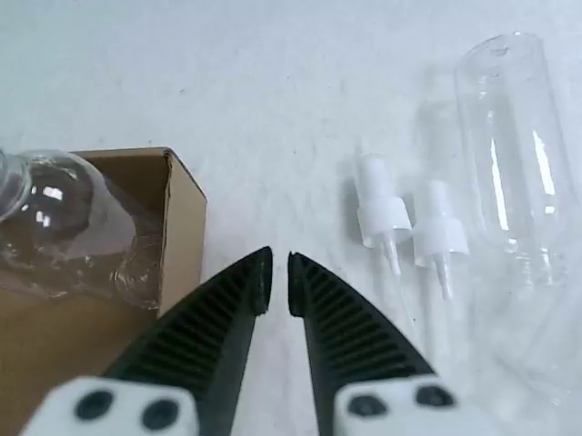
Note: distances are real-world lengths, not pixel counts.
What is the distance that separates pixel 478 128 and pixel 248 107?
126 millimetres

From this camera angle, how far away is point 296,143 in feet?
0.747

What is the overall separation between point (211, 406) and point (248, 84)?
0.201 m

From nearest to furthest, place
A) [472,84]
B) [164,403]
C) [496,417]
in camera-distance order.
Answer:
[164,403], [496,417], [472,84]

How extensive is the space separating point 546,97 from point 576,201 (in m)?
0.059

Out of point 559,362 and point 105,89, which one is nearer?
point 559,362

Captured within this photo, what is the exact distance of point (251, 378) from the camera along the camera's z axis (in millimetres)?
186

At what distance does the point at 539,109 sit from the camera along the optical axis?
0.214 meters

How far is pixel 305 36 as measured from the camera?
0.255 meters

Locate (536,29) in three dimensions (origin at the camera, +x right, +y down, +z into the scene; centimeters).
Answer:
(14.2, -10.4, 23.3)

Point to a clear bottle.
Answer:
(509, 146)

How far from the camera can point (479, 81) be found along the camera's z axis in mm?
226

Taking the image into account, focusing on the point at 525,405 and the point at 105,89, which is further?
the point at 105,89

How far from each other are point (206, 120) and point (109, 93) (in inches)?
2.76

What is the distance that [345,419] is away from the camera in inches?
2.87

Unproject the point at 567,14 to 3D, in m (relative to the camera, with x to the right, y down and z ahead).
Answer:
(0.161, -0.114, 0.234)

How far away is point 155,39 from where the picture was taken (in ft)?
0.892

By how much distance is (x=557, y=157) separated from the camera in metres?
0.203
